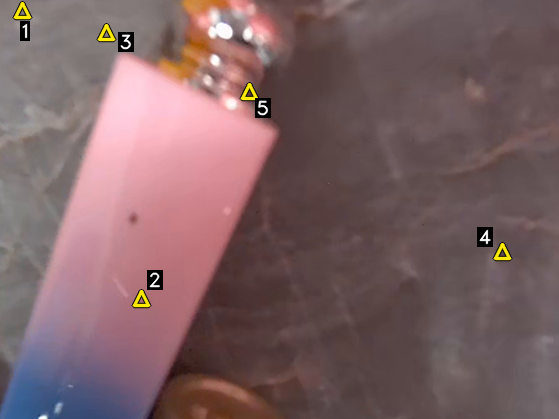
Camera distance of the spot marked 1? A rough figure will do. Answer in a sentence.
It's roughly 8 centimeters from the lens.
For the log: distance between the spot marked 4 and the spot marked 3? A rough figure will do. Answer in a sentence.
My estimate is 7 centimeters.
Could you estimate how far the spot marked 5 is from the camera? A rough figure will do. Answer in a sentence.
It's roughly 7 centimeters from the lens.
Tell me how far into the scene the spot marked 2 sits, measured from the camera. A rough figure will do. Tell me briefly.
Around 7 centimeters.
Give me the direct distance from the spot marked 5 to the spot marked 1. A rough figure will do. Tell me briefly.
4 centimeters
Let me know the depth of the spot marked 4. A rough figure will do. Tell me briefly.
About 9 centimeters.
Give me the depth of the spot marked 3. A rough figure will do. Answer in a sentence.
That's 8 centimeters.
